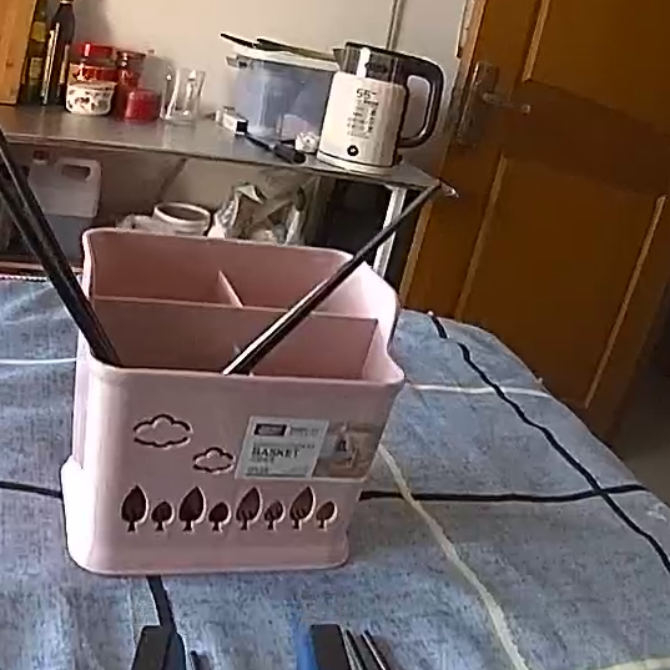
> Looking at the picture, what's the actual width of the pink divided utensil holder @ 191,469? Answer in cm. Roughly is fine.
15 cm
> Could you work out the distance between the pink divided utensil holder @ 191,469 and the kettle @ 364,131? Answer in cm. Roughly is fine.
115 cm
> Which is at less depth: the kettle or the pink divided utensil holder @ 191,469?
the pink divided utensil holder
